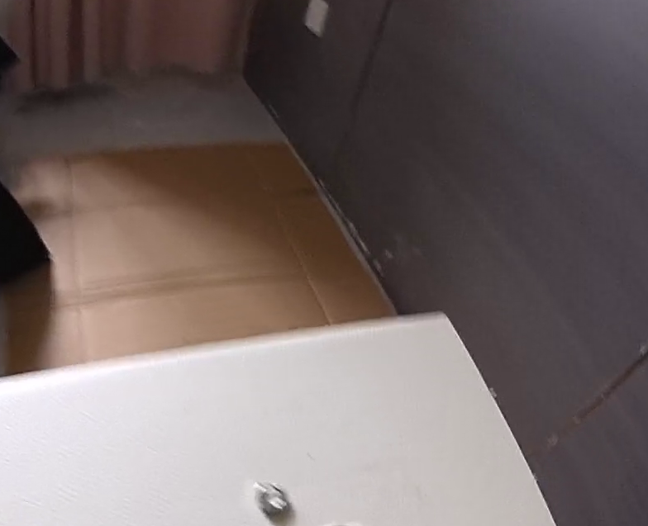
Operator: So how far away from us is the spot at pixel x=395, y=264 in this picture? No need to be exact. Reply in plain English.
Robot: It's 96 cm away.
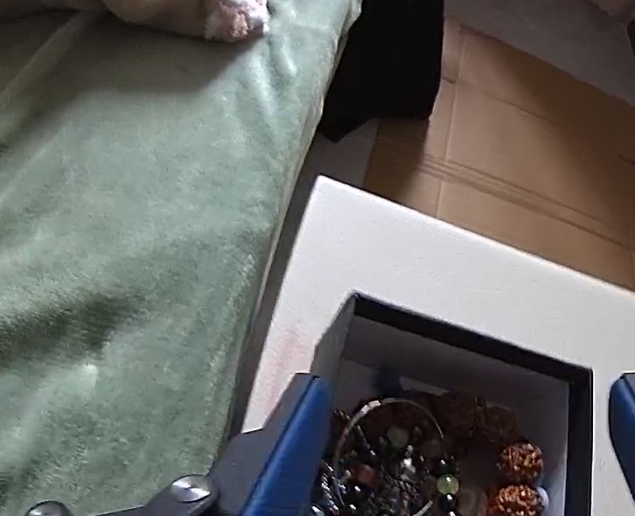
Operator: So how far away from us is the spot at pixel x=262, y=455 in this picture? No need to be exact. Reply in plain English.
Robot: It's 9 cm away.
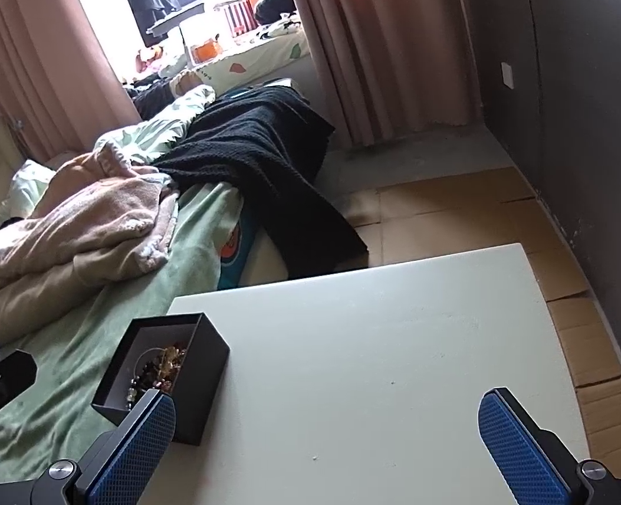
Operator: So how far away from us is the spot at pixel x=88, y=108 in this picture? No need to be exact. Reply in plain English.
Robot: It's 163 cm away.
